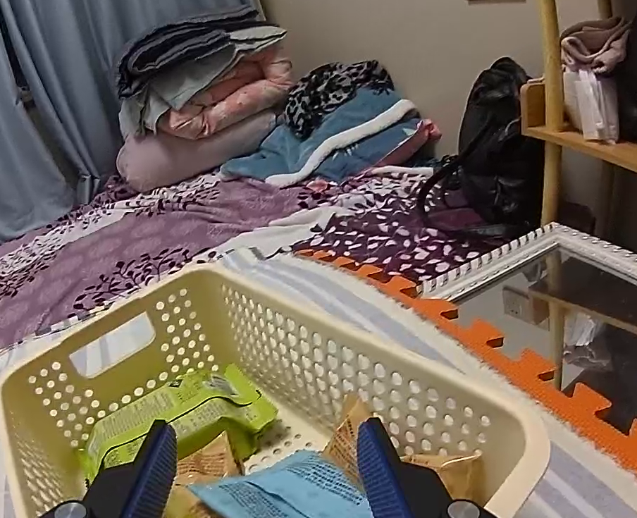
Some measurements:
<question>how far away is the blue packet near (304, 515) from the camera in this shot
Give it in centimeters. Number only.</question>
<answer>16.4</answer>
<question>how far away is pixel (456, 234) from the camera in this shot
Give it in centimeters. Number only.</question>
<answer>75.0</answer>
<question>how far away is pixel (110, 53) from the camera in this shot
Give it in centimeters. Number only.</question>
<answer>143.1</answer>
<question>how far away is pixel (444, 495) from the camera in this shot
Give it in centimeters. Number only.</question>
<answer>8.0</answer>
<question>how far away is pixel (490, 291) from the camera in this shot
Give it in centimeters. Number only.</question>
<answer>44.1</answer>
